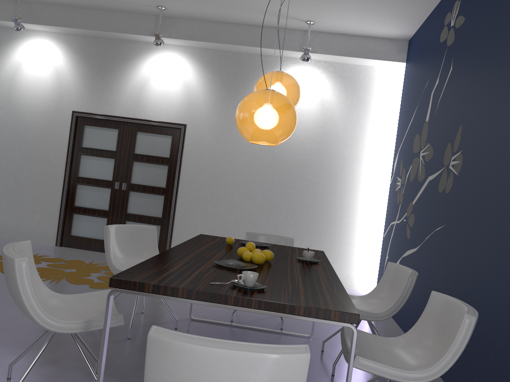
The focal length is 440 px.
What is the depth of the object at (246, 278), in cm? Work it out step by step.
Opposite edges: (237, 276), (258, 276)
True size ≈ 10.2 cm
Size in pixels = 258 − 237 = 21 px
Distance = focal length × true size / size in pixels = 440 × 10.2 / 21 = 213.7 cm
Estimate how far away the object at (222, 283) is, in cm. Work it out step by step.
Opposite edges: (210, 284), (239, 280)
True size ≈ 14.4 cm
Size in pixels = √((239 − 210)² + (284 − 280)²) = 29 px
Distance = focal length × true size / size in pixels = 440 × 14.4 / 29 = 218.5 cm
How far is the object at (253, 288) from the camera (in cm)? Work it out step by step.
Opposite edges: (232, 285), (267, 287)
True size ≈ 16.8 cm
Size in pixels = √((267 − 232)² + (287 − 285)²) = 35 px
Distance = focal length × true size / size in pixels = 440 × 16.8 / 35 = 211.2 cm
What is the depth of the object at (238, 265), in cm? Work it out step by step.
Opposite edges: (214, 261), (255, 268)
True size ≈ 25.0 cm
Size in pixels = √((255 − 214)² + (268 − 261)²) = 42 px
Distance = focal length × true size / size in pixels = 440 × 25.0 / 42 = 261.9 cm
